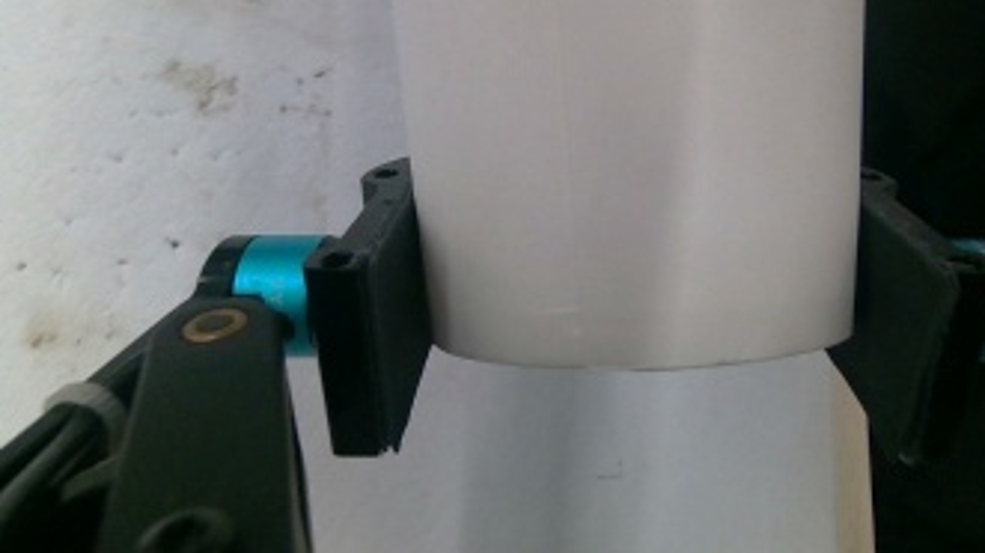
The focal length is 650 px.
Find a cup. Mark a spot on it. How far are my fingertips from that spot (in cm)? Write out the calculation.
Where the fingertips would meet: at (618, 238), depth ≈ 11.4 cm
Cup: at (632, 90), depth ≈ 7.2 cm
Ahead = object depth − fingertip depth = 7.2 − 11.4 = -4.2 cm
Right of the fingertips ≈ -0.2 cm
Down from the fingertips ≈ -1.9 cm
Straight-line distance = √(ahead² + right² + down²) = √((-4.2)² + (-0.2)² + (-1.9)²) = 4.6 cm
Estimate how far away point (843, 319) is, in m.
0.08
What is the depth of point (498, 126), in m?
0.07
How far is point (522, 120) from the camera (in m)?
0.07
